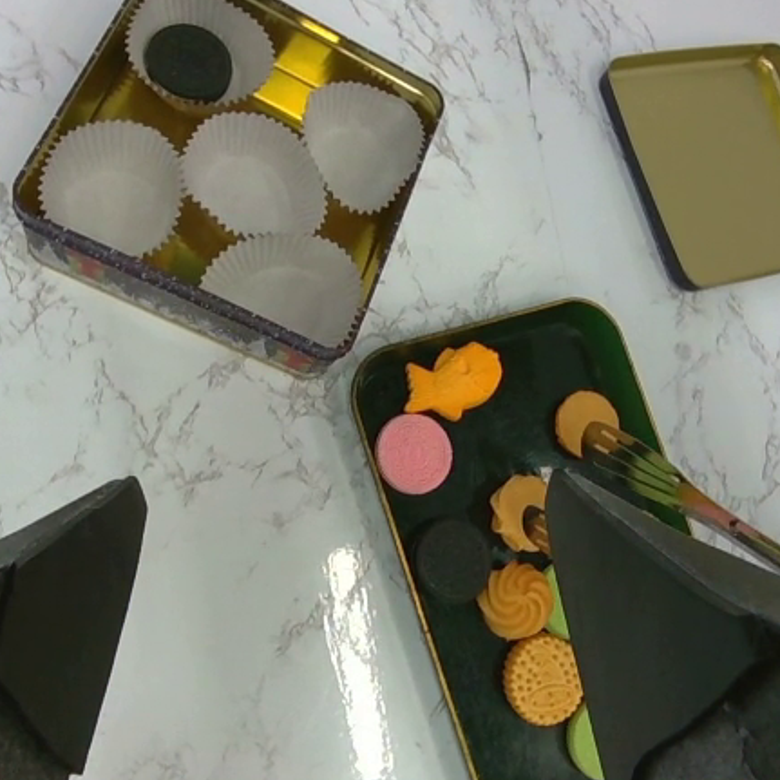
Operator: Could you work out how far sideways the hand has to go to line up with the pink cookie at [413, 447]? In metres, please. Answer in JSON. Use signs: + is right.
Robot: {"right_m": 0.038}
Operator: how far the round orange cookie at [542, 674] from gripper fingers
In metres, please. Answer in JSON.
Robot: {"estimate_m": 0.287}
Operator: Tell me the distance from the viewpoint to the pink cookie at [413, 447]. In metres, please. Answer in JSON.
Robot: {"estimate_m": 0.390}
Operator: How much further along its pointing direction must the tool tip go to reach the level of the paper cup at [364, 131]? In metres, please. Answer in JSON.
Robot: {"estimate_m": 0.295}
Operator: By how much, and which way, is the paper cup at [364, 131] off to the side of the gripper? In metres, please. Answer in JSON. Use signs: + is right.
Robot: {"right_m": 0.011}
